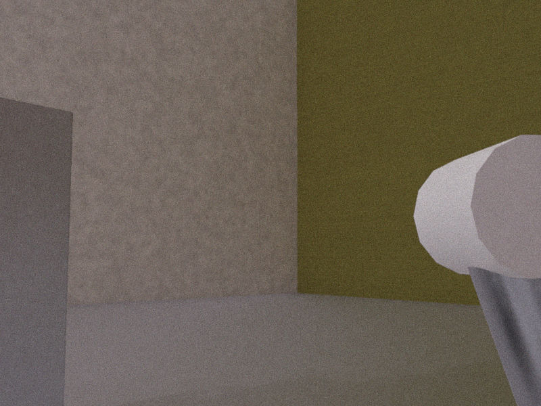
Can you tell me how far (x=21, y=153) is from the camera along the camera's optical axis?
0.558 metres

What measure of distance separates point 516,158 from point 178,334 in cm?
193.9

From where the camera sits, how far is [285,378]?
1.378m

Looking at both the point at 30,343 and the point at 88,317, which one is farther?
the point at 88,317

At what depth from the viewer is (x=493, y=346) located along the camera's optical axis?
6.150ft

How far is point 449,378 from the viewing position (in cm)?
138.2

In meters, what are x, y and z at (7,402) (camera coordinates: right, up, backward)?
(-0.234, -0.177, -0.535)

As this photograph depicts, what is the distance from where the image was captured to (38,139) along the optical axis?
57.1 centimetres

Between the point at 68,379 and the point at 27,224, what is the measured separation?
922 millimetres

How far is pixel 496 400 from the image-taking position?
3.833 feet

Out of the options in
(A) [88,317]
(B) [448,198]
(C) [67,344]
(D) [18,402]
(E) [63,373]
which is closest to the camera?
(B) [448,198]

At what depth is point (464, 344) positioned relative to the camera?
6.338ft

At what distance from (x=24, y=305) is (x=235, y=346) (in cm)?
137.7

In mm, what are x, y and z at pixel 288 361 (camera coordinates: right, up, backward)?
(48, -422, -1601)

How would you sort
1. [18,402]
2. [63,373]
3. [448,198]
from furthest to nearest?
[63,373] → [18,402] → [448,198]

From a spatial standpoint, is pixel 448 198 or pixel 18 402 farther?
pixel 18 402

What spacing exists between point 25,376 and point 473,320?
241.4 cm

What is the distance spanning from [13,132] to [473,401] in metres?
0.983

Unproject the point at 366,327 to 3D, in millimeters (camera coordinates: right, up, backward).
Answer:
(383, -493, -2391)

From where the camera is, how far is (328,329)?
232.2 centimetres

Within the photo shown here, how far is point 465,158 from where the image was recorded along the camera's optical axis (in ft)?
1.229

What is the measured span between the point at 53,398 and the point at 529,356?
1.403 feet

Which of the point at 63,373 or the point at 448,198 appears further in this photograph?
the point at 63,373
